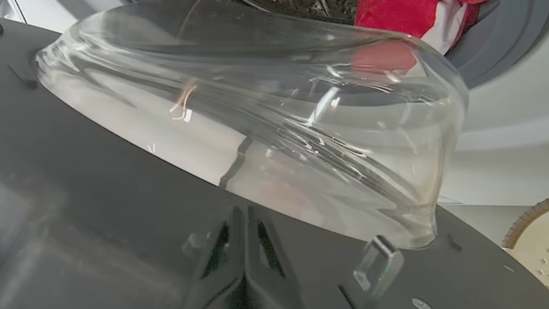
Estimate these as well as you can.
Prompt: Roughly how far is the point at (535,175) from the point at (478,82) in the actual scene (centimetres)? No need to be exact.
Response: around 20 cm

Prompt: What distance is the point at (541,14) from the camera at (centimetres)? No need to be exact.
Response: around 25 cm

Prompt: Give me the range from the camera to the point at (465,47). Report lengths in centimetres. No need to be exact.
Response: around 36 cm

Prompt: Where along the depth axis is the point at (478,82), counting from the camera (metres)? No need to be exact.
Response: around 0.35 m

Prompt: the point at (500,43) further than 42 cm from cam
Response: nope

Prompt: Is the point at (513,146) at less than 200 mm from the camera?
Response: nope

